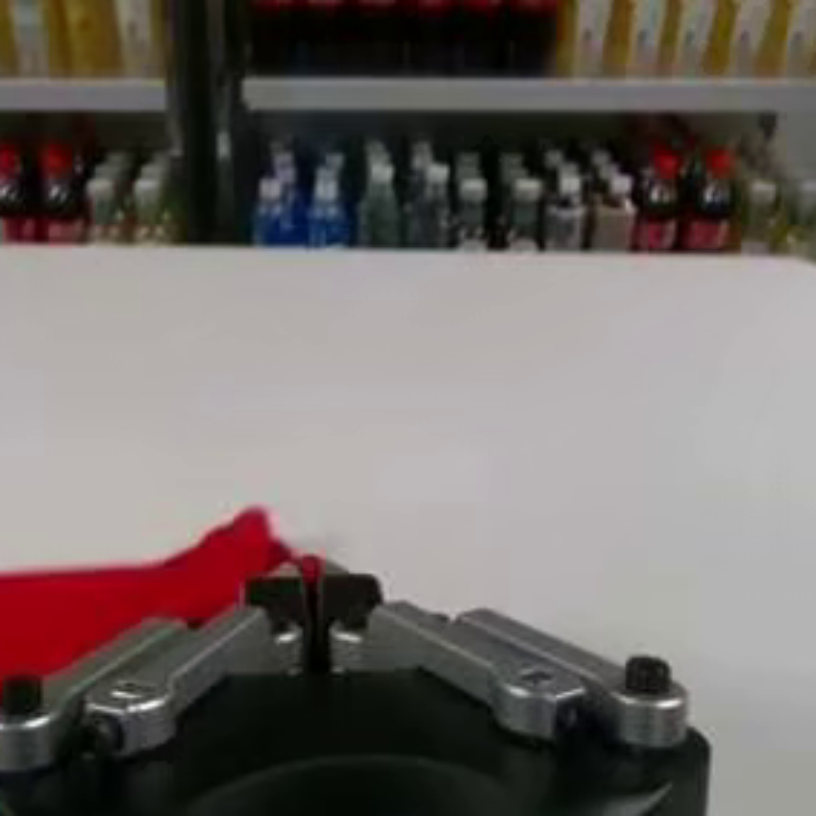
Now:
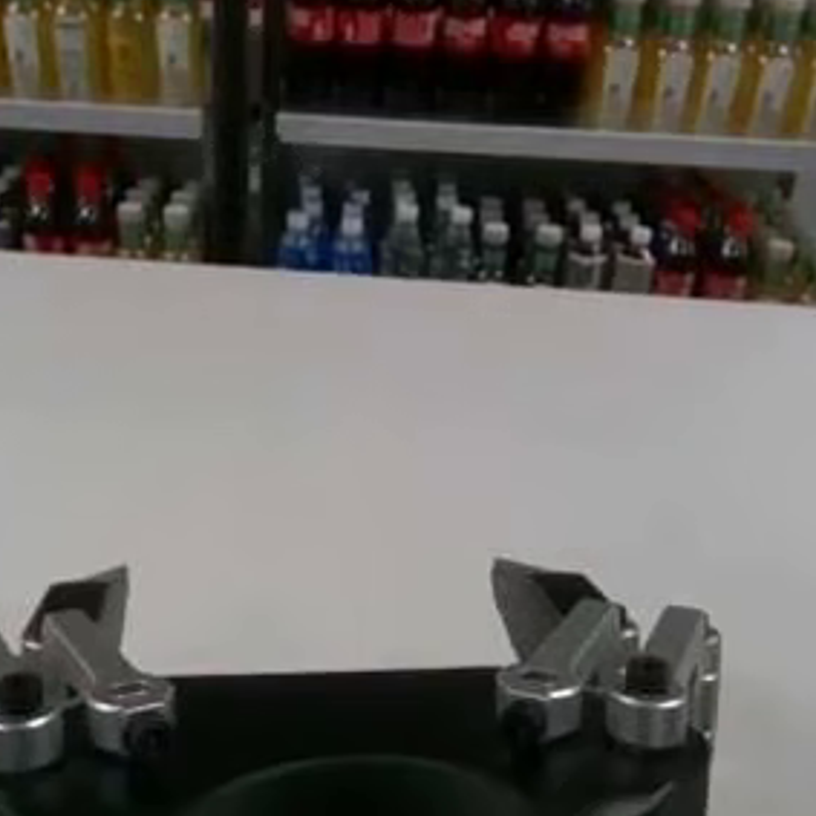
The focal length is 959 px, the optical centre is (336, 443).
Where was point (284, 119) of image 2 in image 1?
[250, 85]
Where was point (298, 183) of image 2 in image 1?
[269, 149]
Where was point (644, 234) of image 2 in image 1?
[624, 184]
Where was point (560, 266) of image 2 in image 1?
[540, 221]
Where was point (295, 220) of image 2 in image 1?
[268, 188]
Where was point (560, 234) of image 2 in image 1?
[539, 189]
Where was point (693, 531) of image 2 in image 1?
[668, 504]
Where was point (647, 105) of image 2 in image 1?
[621, 50]
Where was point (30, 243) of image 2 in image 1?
[0, 227]
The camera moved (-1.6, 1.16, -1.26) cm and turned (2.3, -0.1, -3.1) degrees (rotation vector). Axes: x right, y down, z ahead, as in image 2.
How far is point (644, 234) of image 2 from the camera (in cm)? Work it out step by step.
In image 1: (624, 184)
Lens distortion: small
Without the rotation = (624, 184) rotated by (-2.3, 0.1, 3.1) degrees = (635, 241)
Parallax in x = 635 - 644 = -9 px, too small to triangulate
Estimated depth ~ 143.2 cm
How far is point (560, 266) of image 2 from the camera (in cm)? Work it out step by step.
In image 1: (540, 221)
Lens distortion: small
Without the rotation = (540, 221) rotated by (-2.3, 0.1, 3.1) degrees = (551, 272)
Parallax in x = 551 - 560 = -9 px, too small to triangulate
Estimated depth ~ 144.9 cm
